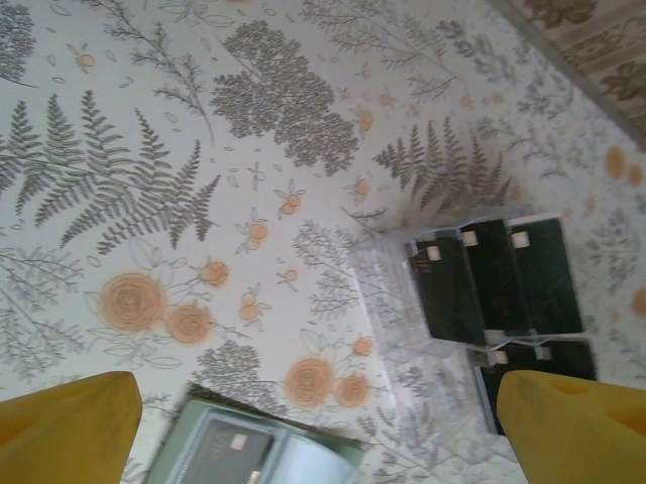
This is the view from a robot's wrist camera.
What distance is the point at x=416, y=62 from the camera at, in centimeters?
Roughly 34.9 centimeters.
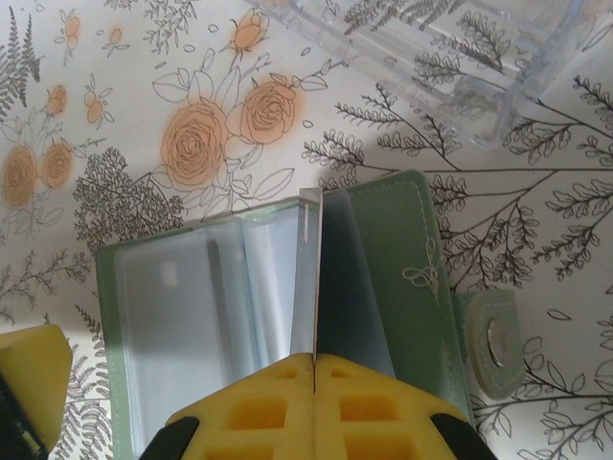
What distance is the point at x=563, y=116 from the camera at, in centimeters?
Roughly 10.9 centimeters.
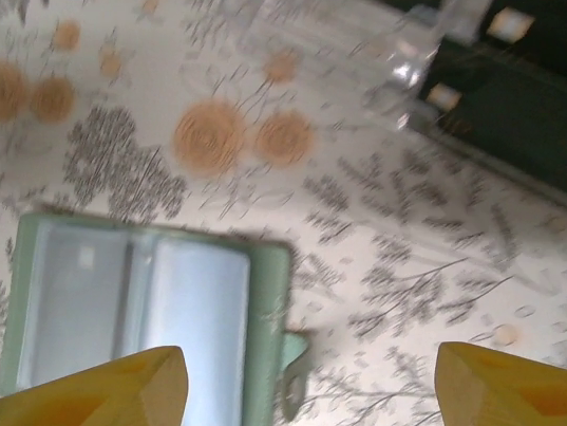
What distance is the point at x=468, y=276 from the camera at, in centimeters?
Roughly 18.4 centimeters.
